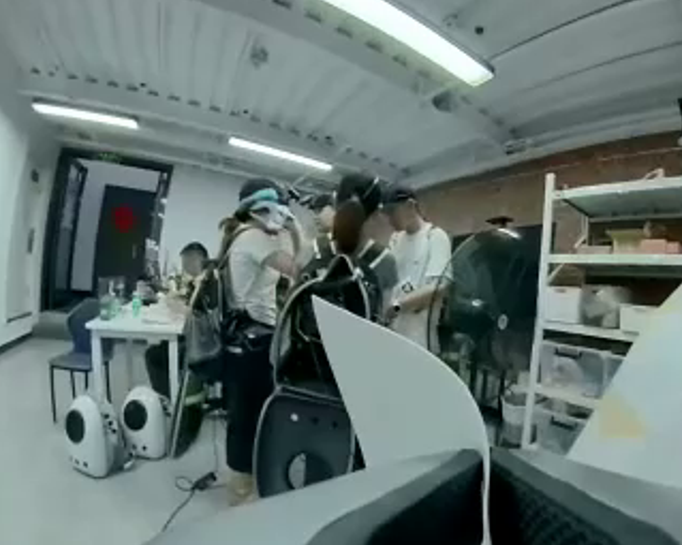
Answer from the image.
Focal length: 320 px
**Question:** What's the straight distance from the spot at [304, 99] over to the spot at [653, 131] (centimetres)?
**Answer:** 329.6

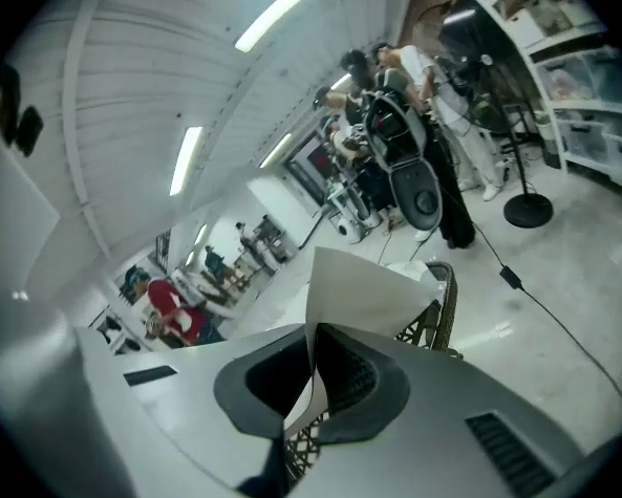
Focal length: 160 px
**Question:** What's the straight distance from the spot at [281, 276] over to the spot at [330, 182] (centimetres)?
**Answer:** 242.9

